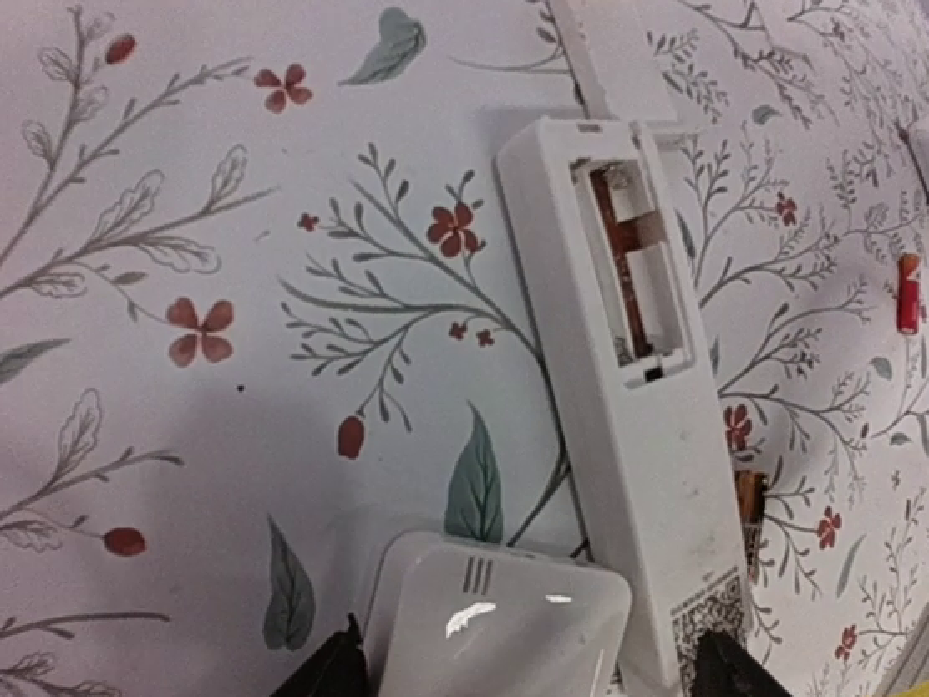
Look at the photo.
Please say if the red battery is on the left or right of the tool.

Right.

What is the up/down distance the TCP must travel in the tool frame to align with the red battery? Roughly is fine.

Up by 3 centimetres.

